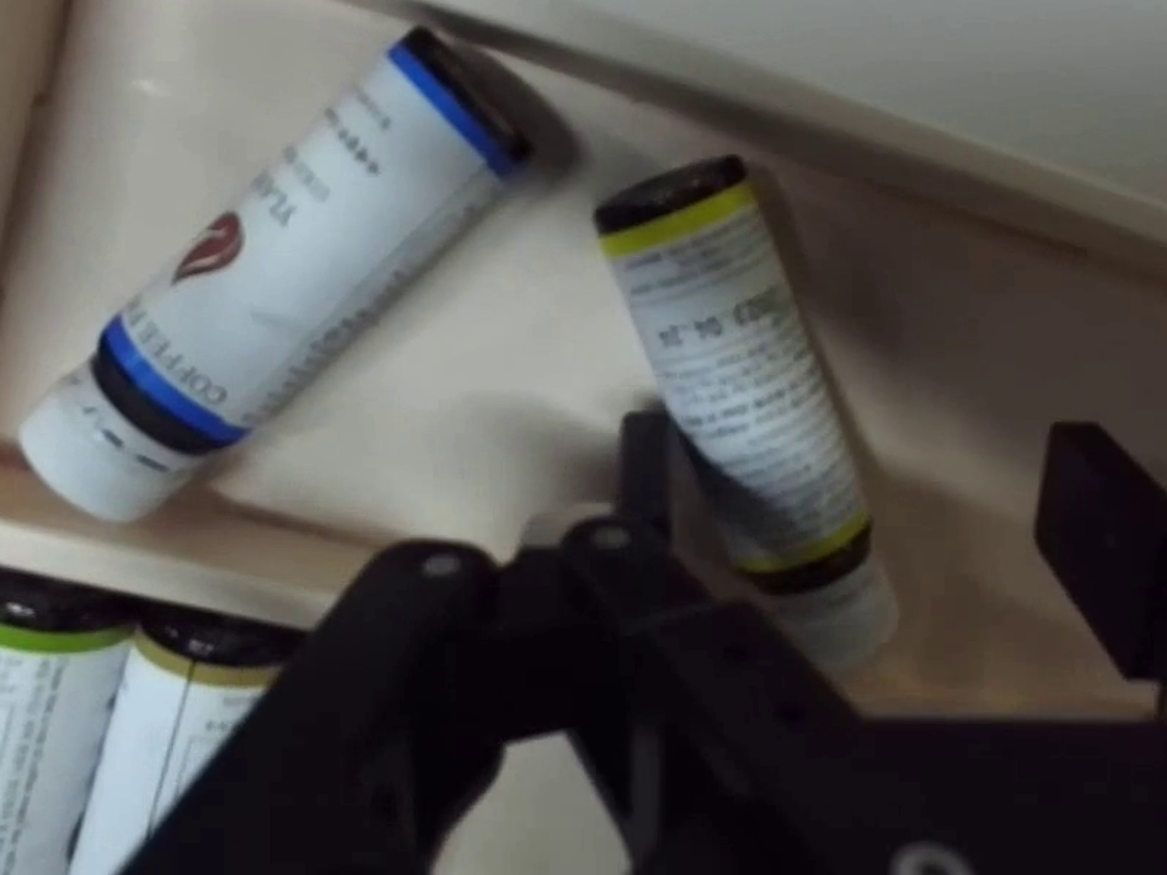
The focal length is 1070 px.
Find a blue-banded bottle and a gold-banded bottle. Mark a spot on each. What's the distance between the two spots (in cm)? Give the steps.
Blue-banded bottle: at (304, 265), depth ≈ 13.8 cm
Gold-banded bottle: at (172, 728), depth ≈ 15.0 cm
Offset in the image plane ≈ 6.8 cm
Depth offset = 15.0 - 13.8 = 1.2 cm
Straight-line distance = sqrt(offset in the image plane^2 + depth offset^2) = sqrt(6.8^2 + 1.2^2) = 6.9 cm
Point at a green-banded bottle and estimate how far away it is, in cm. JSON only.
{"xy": [12, 728], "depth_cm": 14.5}
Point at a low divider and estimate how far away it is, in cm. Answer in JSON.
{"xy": [128, 550], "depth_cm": 14.4}
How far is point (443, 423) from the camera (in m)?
0.17
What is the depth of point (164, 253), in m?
0.15
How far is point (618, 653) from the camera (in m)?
0.10
